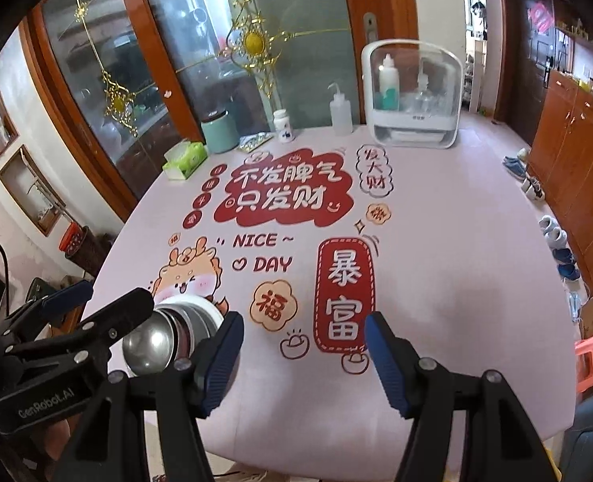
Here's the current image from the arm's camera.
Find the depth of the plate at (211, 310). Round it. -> That's 15 inches.
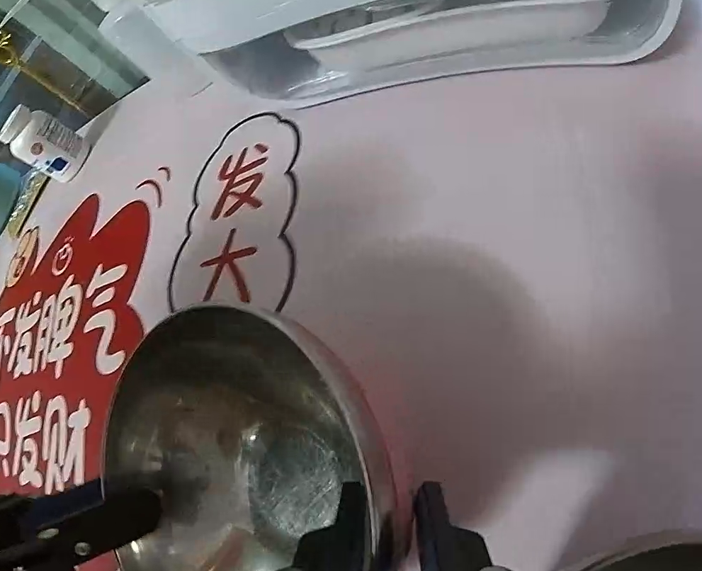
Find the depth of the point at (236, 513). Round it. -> That's 6 inches.
